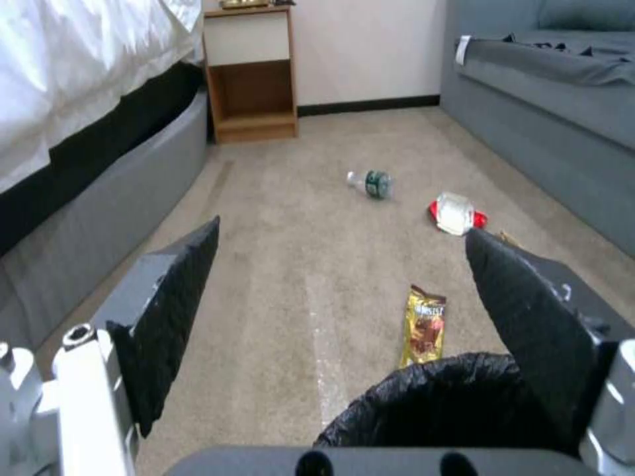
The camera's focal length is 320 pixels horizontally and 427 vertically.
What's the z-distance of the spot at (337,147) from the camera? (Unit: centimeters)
approx. 143.2 cm
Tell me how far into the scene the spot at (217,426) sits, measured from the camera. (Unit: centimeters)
approx. 50.5 cm
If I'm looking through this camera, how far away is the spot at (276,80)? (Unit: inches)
approx. 68.3 in
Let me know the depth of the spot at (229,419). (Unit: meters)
approx. 0.514 m
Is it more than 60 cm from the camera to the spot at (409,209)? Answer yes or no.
yes
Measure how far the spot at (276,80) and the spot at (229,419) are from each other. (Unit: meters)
approx. 1.492 m
